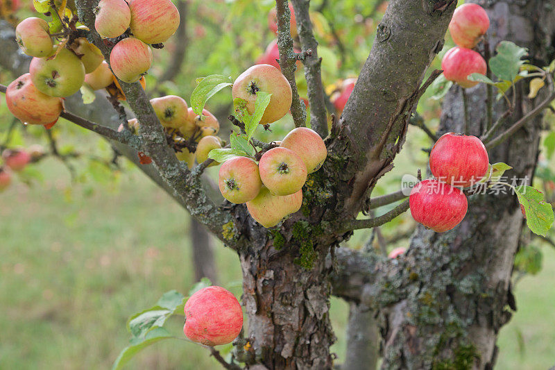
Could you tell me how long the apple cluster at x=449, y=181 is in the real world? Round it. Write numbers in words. Twelve centimetres
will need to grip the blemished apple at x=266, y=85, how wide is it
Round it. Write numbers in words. Seven centimetres
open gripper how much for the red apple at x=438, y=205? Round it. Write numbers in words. Seven centimetres
